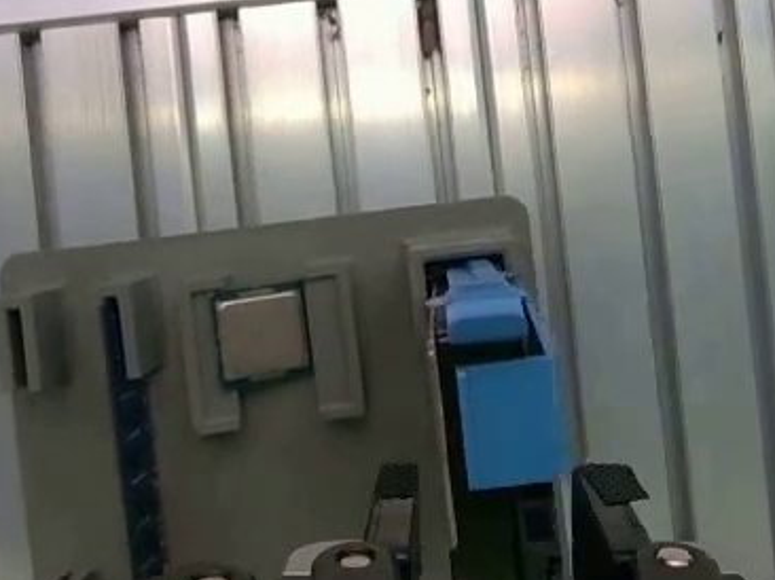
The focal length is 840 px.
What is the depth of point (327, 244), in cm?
32.6
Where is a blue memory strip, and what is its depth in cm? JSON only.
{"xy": [134, 447], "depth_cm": 30.7}
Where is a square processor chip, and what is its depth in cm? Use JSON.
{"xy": [263, 335], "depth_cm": 31.6}
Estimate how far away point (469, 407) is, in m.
0.175
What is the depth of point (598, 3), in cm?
34.0
